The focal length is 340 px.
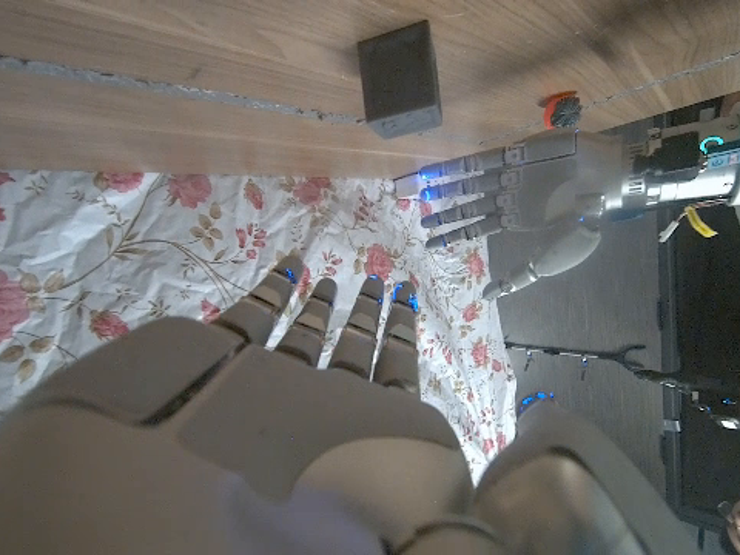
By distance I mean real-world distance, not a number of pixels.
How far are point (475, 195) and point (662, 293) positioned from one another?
5.886 ft

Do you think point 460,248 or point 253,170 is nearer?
point 253,170

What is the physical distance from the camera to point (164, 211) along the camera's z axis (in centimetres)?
51.3

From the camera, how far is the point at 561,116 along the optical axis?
17.09 inches

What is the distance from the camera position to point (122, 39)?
22.0cm

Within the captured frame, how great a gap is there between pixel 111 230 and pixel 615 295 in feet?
6.892

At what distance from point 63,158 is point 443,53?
16.65 inches

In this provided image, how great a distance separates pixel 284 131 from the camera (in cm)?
41.9

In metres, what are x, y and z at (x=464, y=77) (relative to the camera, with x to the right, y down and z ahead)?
(0.094, -0.183, 0.348)

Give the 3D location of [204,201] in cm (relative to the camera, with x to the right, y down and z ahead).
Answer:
(-25.9, -11.0, 54.6)

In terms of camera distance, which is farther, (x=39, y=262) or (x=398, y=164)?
(x=398, y=164)

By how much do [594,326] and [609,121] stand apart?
159.9cm

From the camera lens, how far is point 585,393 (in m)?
1.972

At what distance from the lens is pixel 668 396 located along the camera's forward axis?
169.5 cm

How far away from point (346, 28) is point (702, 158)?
26.9cm

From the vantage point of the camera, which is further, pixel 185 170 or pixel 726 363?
pixel 726 363

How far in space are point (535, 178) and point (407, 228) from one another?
52.7 centimetres

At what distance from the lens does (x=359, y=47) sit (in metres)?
0.259

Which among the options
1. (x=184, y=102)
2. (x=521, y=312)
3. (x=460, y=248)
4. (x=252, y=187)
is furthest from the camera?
(x=521, y=312)

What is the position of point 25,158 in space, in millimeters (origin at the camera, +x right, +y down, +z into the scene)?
(-372, -119, 382)

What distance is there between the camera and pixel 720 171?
25.6cm

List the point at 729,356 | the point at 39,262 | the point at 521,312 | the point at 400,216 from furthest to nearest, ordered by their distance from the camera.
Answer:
the point at 521,312
the point at 729,356
the point at 400,216
the point at 39,262

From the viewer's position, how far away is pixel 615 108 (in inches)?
20.89
